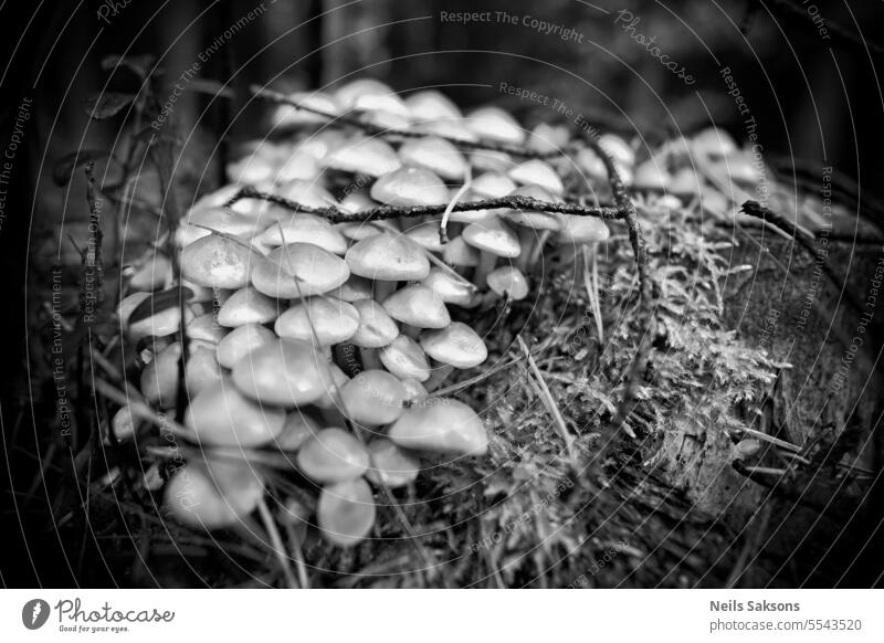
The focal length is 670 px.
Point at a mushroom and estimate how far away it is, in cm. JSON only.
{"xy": [231, 418], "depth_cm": 21.8}
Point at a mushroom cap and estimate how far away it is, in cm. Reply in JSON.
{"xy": [302, 267], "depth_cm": 23.8}
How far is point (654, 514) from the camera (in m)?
0.244
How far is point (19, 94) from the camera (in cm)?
28.4
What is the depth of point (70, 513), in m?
0.242
